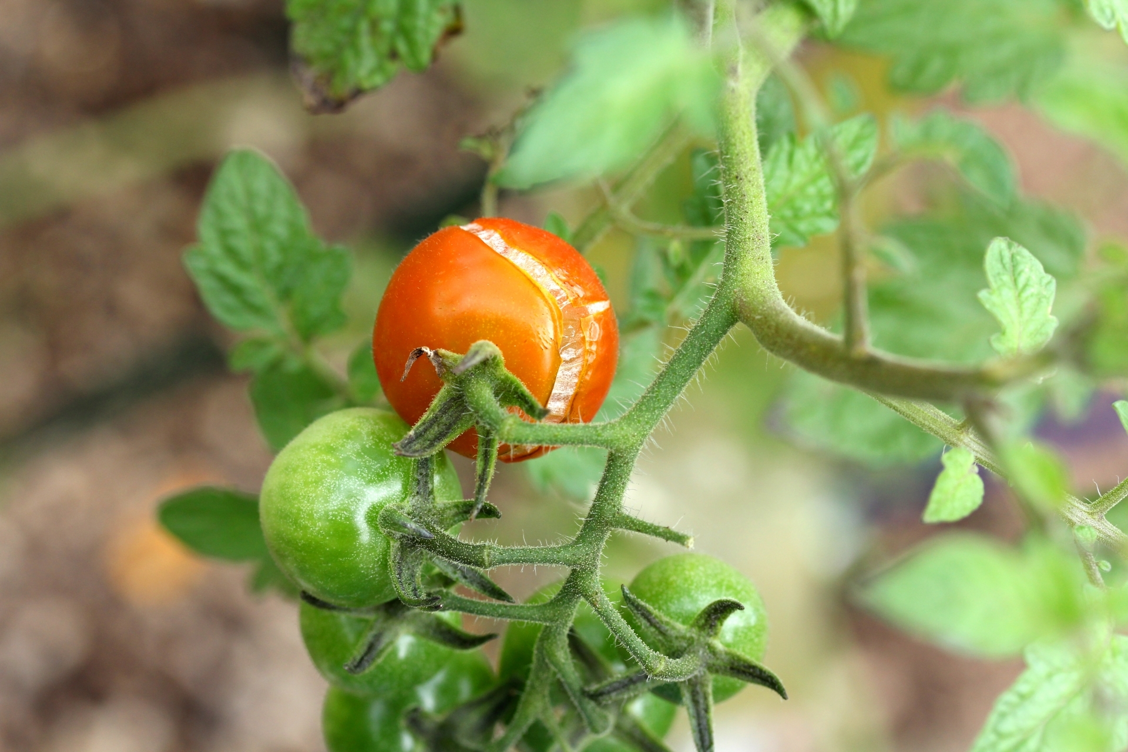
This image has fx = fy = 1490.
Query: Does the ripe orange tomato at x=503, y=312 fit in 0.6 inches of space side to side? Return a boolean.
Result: false
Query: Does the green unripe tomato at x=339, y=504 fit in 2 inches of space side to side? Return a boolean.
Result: true
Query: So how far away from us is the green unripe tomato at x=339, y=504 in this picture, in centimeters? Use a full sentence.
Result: Seen from the camera, the green unripe tomato at x=339, y=504 lies at a depth of 21.5 centimeters.
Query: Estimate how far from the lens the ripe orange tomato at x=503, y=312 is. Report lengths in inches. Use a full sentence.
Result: The ripe orange tomato at x=503, y=312 has a depth from the camera of 8.3 inches.
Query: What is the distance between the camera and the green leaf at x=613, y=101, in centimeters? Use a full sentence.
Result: From the lens, the green leaf at x=613, y=101 is about 16.4 centimeters away.
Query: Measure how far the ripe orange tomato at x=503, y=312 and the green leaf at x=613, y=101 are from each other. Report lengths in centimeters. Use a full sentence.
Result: A string stretched from the ripe orange tomato at x=503, y=312 to the green leaf at x=613, y=101 would measure 5.4 centimeters.
